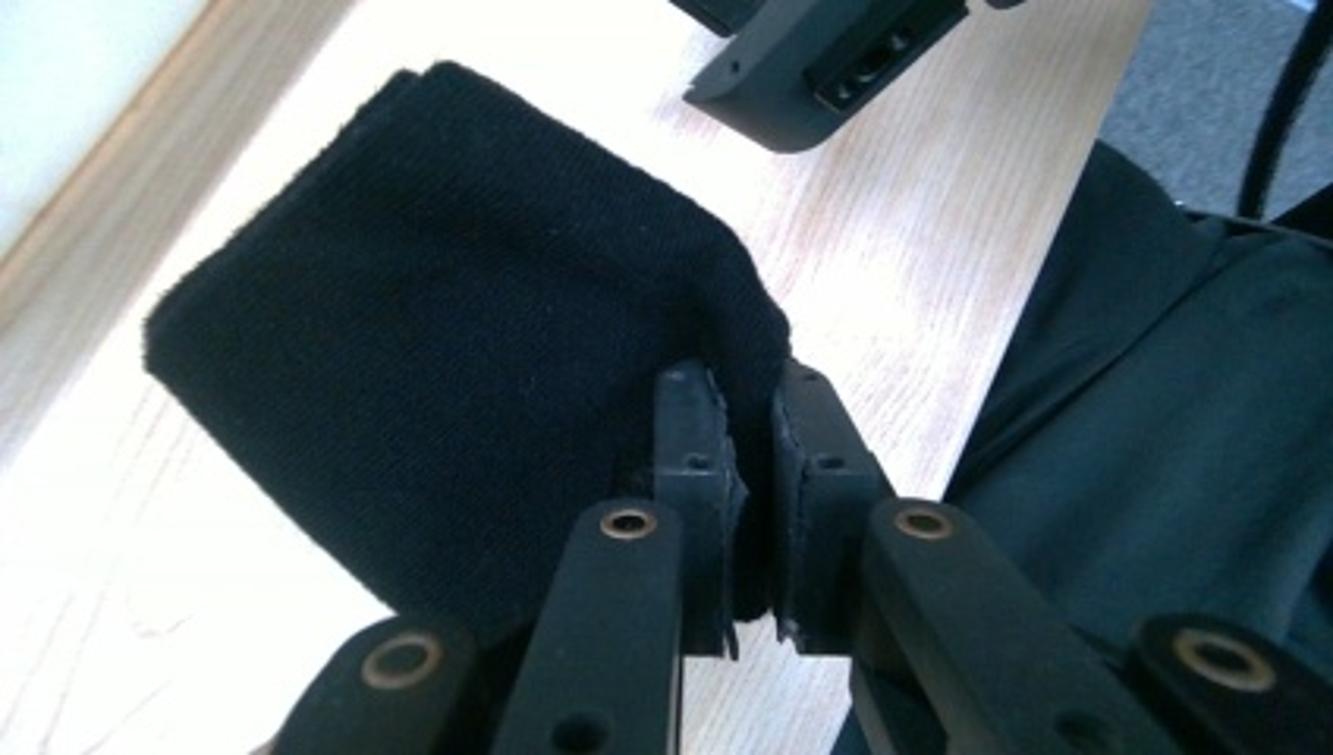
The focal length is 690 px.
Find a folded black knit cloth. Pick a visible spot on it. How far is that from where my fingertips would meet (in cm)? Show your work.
Where the fingertips would meet: at (725, 423), depth ≈ 11.4 cm
Folded black knit cloth: at (457, 331), depth ≈ 9.1 cm
Forward = object depth - fingertip depth = 9.1 - 11.4 = -2.3 cm
Right of the fingertips ≈ -3.8 cm
Down from the fingertips ≈ -1.4 cm
Distance = √(forward² + right² + down²) = √((-2.3)² + (-3.8)² + (-1.4)²) = 4.7 cm
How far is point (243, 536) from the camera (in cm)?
13.2
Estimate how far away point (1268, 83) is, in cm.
90.0
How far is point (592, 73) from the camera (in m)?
0.154
